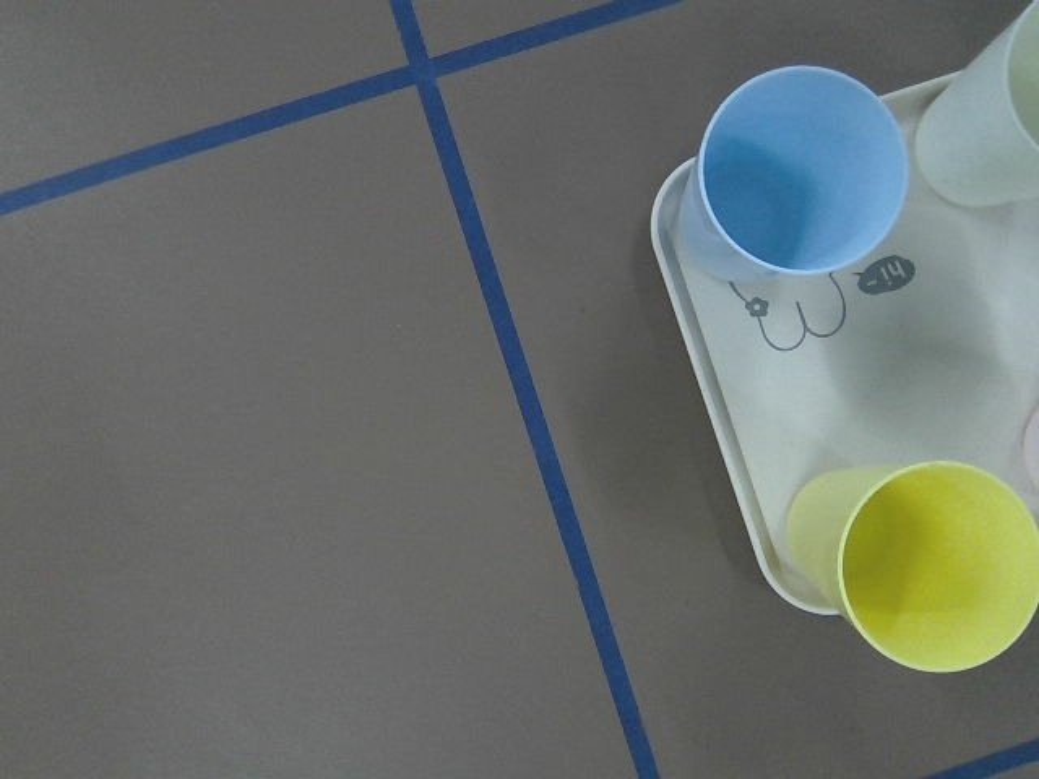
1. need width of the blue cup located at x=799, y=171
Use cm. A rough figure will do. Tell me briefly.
I'd estimate 8 cm.
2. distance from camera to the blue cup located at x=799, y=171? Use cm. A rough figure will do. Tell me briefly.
34 cm, roughly.
